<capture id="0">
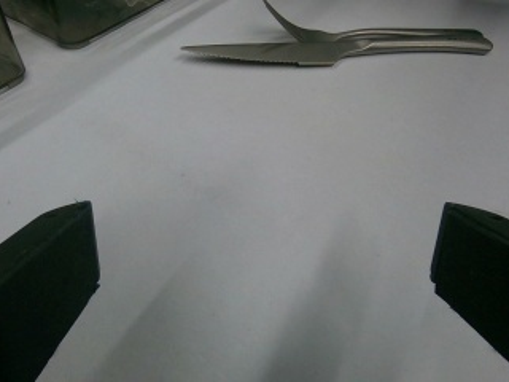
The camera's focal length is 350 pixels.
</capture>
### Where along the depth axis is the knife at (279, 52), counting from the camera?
about 21.5 centimeters

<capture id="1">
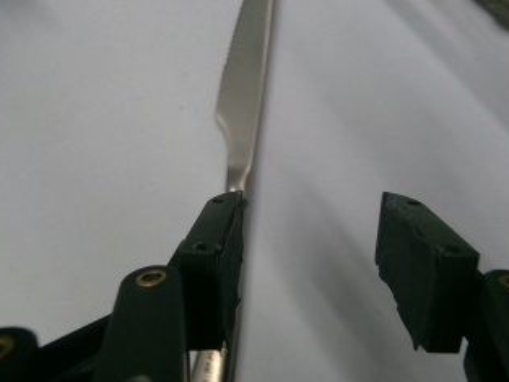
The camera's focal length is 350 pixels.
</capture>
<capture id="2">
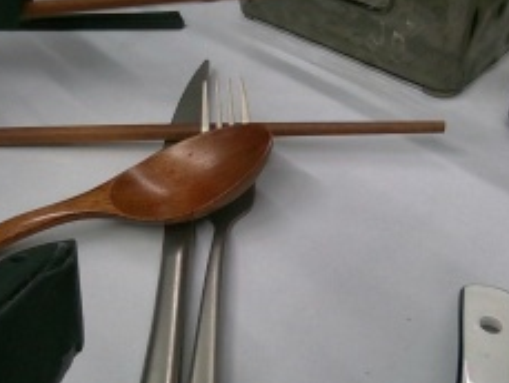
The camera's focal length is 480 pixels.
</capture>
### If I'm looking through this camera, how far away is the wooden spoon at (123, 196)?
about 18.1 centimeters

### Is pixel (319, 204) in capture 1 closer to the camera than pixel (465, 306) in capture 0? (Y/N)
N

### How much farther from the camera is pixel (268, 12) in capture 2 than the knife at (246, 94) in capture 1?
11.5 centimeters

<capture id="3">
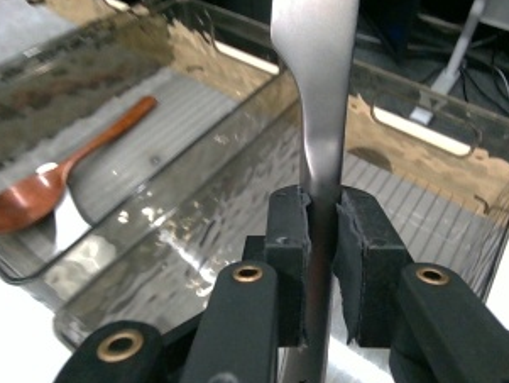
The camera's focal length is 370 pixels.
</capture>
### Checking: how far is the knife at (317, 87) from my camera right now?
about 8.4 centimeters

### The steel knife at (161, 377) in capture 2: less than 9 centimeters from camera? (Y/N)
N

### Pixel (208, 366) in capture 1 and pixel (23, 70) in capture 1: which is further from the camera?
pixel (23, 70) in capture 1

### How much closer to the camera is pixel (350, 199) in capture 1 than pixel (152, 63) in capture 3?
24.1 centimeters

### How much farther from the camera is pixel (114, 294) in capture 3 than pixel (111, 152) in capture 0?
3.5 centimeters

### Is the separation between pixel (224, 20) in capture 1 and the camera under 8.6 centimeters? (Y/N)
N

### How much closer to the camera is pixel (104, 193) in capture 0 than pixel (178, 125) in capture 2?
8.0 centimeters

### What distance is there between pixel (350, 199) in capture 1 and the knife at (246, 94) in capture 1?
about 6.8 centimeters

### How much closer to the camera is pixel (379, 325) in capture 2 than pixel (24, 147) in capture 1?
3.6 centimeters

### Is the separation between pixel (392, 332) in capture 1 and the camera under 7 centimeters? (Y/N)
N

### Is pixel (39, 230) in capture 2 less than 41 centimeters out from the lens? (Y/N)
Y

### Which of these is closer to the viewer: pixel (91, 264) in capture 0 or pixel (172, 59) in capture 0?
pixel (91, 264) in capture 0

